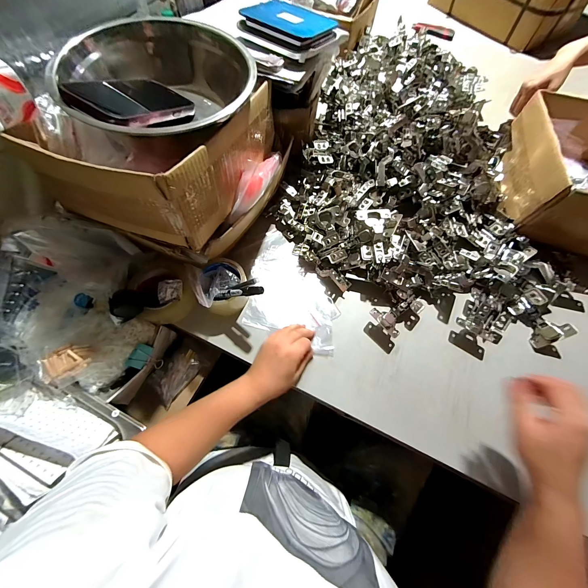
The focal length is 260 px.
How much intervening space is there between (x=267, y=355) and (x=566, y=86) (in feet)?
4.503

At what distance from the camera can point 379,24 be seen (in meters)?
0.969

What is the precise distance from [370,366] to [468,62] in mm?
1065

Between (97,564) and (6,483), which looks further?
(6,483)

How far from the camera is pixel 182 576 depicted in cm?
18.9

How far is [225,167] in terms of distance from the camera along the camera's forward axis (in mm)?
367

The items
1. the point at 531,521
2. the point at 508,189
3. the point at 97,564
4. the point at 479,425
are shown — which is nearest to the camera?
the point at 97,564

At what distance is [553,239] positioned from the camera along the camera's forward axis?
1.870 feet

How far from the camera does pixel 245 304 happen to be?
496mm

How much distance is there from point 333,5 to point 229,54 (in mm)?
687

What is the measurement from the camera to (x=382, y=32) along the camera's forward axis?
3.156 feet

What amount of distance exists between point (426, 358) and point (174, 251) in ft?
1.505

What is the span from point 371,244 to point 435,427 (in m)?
0.324

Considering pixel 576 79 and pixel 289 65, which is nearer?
pixel 289 65

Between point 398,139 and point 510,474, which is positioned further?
point 398,139

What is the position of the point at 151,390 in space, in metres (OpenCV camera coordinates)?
(-0.269, 0.182, 0.493)

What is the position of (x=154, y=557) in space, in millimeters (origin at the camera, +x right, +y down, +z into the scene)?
(-99, 187, 184)

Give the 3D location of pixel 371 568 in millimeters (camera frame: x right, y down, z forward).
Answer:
(81, 285, 271)

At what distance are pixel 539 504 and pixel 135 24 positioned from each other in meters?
0.762

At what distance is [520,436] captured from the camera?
0.304m

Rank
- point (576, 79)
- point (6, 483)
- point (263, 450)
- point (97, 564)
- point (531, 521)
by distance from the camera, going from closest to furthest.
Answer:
point (97, 564) < point (531, 521) < point (6, 483) < point (263, 450) < point (576, 79)

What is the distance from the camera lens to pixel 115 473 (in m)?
0.268

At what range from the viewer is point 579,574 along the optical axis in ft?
0.849
